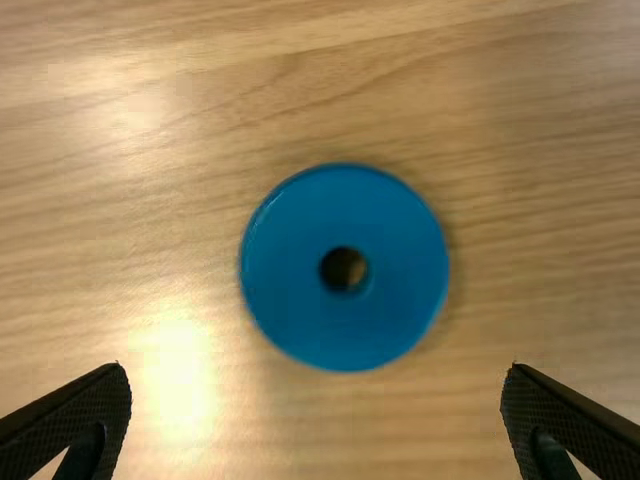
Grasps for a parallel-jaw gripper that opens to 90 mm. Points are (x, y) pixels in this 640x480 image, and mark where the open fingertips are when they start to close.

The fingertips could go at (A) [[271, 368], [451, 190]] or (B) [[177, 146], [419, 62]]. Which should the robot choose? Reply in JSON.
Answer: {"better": "A", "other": "misses"}

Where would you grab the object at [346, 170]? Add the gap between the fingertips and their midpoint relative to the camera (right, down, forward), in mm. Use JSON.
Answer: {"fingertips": [[219, 290], [468, 239]], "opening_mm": 87, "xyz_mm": [10, 8, 133]}

